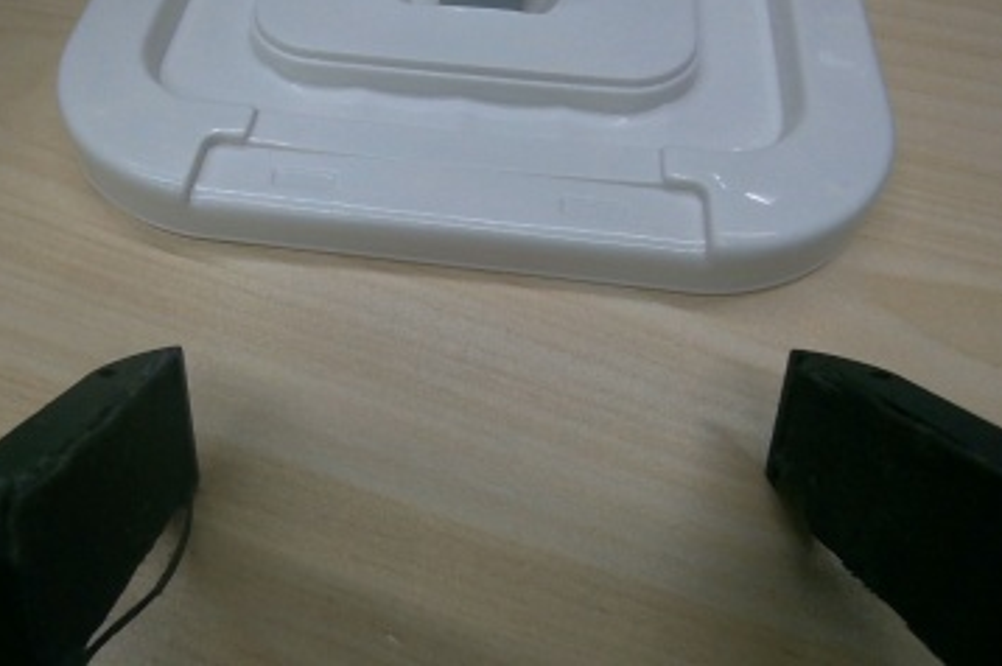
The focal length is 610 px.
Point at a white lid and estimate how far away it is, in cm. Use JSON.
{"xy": [471, 141], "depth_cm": 12.2}
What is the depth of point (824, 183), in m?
0.110
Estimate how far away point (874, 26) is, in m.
0.148
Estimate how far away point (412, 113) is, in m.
0.129
